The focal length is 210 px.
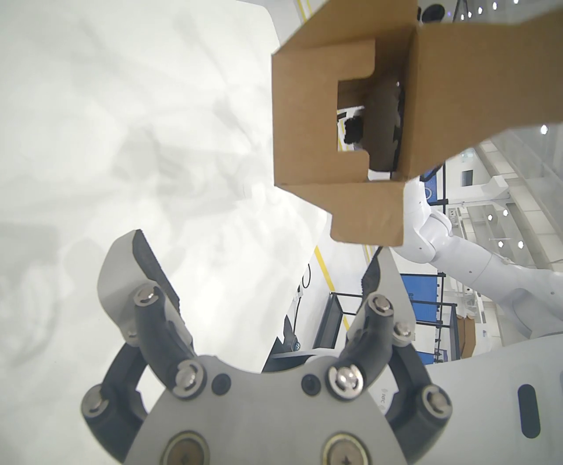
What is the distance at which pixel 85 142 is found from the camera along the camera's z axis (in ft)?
0.619

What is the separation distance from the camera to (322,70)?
0.374 feet

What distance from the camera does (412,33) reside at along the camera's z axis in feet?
0.307

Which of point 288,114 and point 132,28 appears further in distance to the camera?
point 132,28

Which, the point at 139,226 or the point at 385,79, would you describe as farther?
the point at 139,226

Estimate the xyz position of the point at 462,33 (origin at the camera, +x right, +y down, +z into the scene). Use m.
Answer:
(0.083, -0.087, 0.078)

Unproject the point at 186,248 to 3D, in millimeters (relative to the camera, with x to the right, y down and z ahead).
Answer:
(-109, 16, 278)

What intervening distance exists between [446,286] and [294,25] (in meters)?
4.508

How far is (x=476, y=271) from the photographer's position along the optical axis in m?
0.418

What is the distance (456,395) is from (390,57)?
474 millimetres

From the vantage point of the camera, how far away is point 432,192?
2.630 metres

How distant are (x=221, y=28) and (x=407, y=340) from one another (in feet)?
1.597

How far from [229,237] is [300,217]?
0.273 m

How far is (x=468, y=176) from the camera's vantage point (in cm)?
474.3

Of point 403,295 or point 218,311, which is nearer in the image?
point 403,295

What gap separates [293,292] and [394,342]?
1.522 feet

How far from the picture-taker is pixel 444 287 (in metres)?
3.561

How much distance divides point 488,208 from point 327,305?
5.270 m

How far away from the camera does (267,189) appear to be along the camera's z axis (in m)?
0.440

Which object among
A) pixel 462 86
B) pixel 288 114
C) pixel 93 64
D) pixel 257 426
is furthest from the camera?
pixel 93 64

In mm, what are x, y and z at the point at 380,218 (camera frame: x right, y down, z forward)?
(64, -10, 120)

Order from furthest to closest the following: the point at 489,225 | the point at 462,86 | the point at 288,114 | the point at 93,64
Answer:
the point at 489,225 → the point at 93,64 → the point at 288,114 → the point at 462,86

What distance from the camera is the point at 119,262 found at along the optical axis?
0.083 meters
